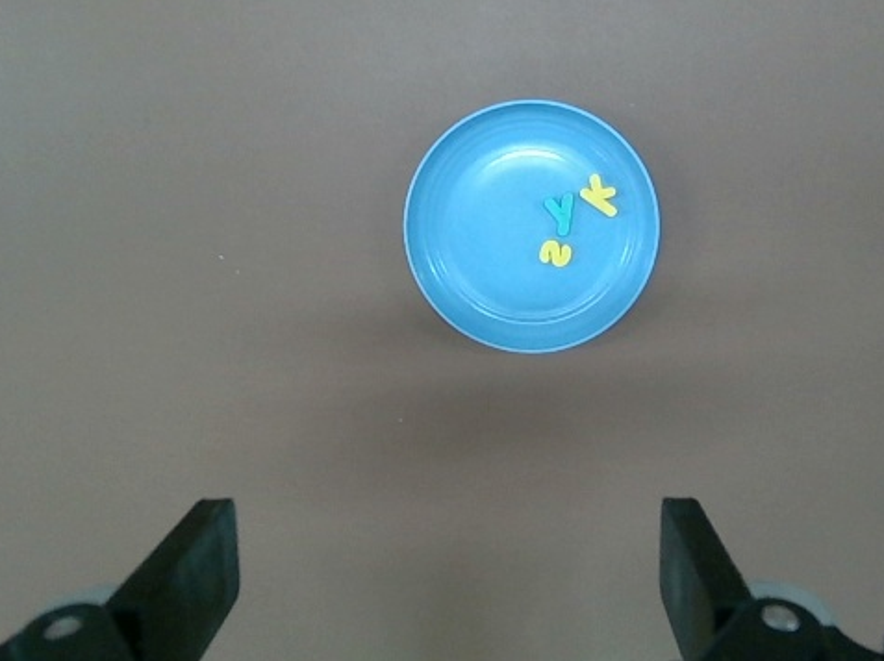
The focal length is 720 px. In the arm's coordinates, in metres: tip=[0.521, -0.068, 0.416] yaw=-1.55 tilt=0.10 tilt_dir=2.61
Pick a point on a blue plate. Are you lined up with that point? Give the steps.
Blue plate: pixel (530, 254)
Where the gripper would land: (512, 229)
Gap right in the image ≈ 0.014 m
Gap up in the image ≈ -0.021 m
Image right, in the arm's axes = (cos(yaw), sin(yaw)) = (cos(-1.55), sin(-1.55)) = (0.021, -1.000)
Image up, in the arm's axes = (-sin(yaw), cos(yaw)) = (1.000, 0.021)
Move = gap right · image right + gap up · image up = 0.014 · (0.021, -1.000) + (-0.021) · (1.000, 0.021) = (-0.021, -0.014) m
New position = tip + move = (0.521, -0.068) + (-0.021, -0.014) = (0.500, -0.082) m
Distance to move = √((-0.021)² + (-0.014)²) = 0.025 m
Lined up (within 0.02 m)? 0.025 ≥ 0.02, so no
